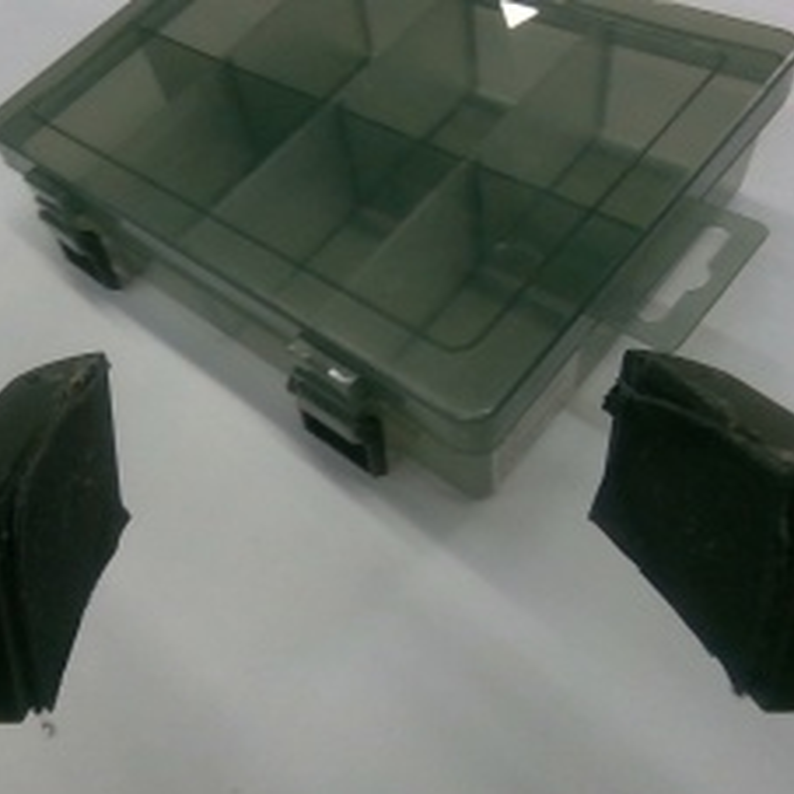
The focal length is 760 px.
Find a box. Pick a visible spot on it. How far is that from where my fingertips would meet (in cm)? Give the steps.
Where the fingertips would meet: at (366, 463), depth ≈ 11.2 cm
Box: at (365, 218), depth ≈ 24.7 cm
Forward = object depth - fingertip depth = 24.7 - 11.2 = 13.5 cm
Right of the fingertips ≈ 1.0 cm
Down from the fingertips ≈ -7.2 cm
Straight-line distance = √(forward² + right² + down²) = √(13.5² + 1.0² + (-7.2)²) = 15.3 cm
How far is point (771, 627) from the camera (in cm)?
7.6
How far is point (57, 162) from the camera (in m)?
0.237
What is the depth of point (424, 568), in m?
0.187
